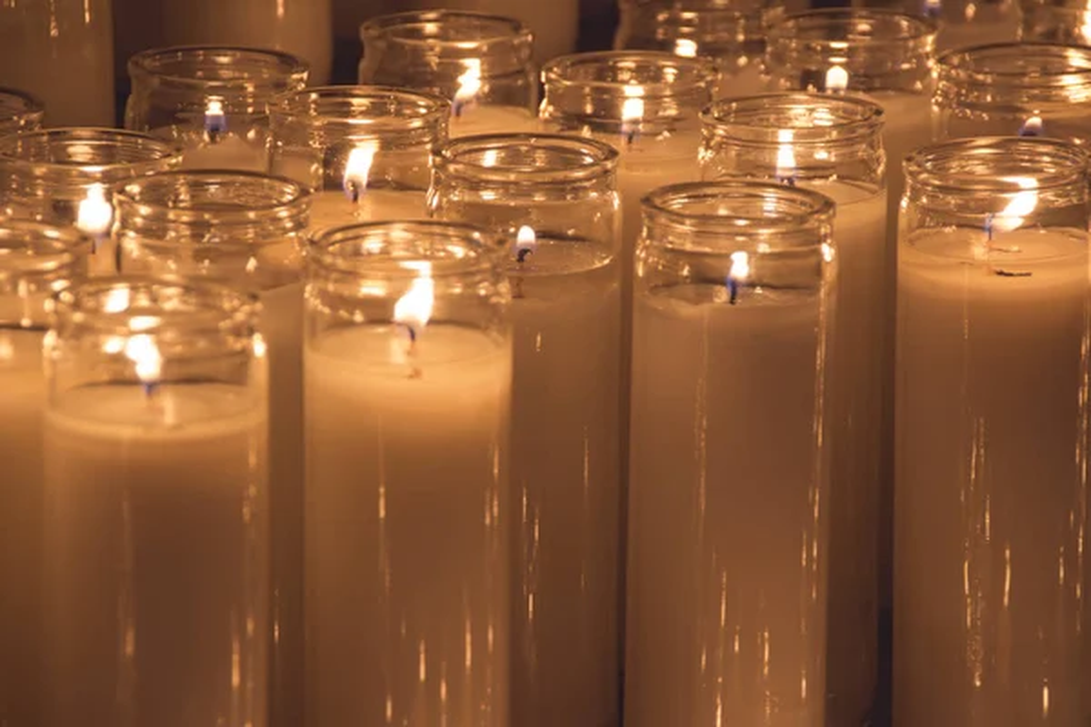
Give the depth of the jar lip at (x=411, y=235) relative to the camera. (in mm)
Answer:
930 millimetres
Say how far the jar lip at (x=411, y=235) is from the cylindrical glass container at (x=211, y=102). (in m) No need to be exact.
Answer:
0.16 metres
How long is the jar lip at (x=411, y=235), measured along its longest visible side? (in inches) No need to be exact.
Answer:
2 inches
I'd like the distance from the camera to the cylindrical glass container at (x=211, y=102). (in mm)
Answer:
1065 millimetres
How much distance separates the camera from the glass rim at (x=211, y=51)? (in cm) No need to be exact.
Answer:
110 centimetres
